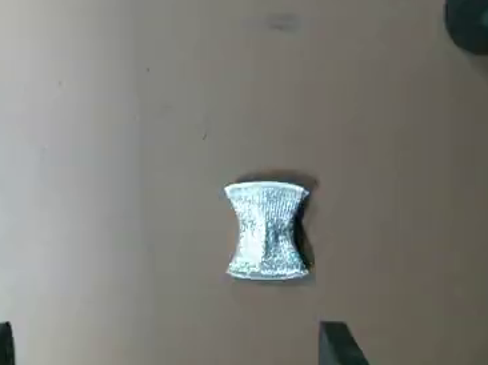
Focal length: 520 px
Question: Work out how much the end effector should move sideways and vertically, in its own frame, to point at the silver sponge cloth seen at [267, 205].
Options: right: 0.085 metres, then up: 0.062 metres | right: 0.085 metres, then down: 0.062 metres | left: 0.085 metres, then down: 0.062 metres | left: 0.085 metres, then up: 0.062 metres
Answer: right: 0.085 metres, then down: 0.062 metres

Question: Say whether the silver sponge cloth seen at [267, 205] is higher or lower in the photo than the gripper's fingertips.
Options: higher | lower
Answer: higher

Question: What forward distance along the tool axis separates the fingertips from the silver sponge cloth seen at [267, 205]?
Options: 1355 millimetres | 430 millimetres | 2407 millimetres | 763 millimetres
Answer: 430 millimetres

